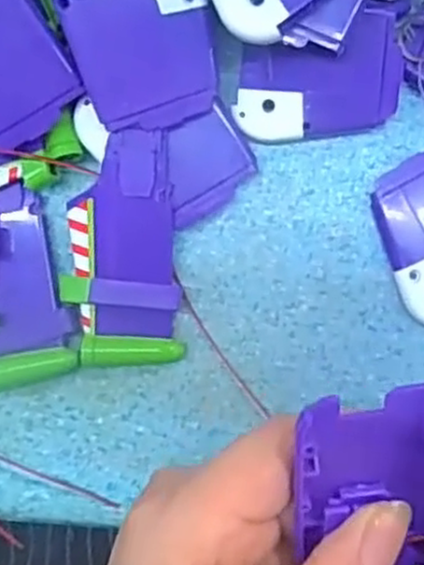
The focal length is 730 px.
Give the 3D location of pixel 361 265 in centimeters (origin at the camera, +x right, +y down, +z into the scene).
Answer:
(5.9, -0.7, 28.3)

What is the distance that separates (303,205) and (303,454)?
12.5cm

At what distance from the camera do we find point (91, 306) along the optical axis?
28.5 cm

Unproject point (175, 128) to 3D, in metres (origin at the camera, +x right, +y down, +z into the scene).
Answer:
(-0.014, -0.058, 0.272)

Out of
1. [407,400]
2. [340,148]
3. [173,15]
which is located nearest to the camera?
[407,400]

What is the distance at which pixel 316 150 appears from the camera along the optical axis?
0.282m

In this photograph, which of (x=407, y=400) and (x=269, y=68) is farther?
(x=269, y=68)

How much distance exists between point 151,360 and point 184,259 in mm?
41

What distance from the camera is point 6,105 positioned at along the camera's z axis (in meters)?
0.263

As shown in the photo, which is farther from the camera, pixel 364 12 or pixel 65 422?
pixel 65 422

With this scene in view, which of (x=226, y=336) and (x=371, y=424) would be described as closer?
(x=371, y=424)

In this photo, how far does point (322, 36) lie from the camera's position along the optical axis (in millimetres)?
247

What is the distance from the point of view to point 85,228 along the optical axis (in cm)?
27.9

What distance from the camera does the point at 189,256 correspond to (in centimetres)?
29.0

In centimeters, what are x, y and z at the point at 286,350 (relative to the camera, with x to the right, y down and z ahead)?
(2.9, 2.6, 28.9)

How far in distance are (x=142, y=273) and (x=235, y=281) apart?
0.036 metres

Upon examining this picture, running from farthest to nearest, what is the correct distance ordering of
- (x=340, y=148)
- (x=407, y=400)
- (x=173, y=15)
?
(x=340, y=148) > (x=173, y=15) > (x=407, y=400)

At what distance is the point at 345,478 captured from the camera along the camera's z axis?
0.196 metres

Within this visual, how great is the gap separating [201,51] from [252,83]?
0.023 meters

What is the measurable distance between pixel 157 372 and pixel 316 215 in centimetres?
8.7

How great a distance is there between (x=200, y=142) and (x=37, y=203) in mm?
70

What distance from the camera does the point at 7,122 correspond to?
0.266 metres

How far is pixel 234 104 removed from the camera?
271 mm
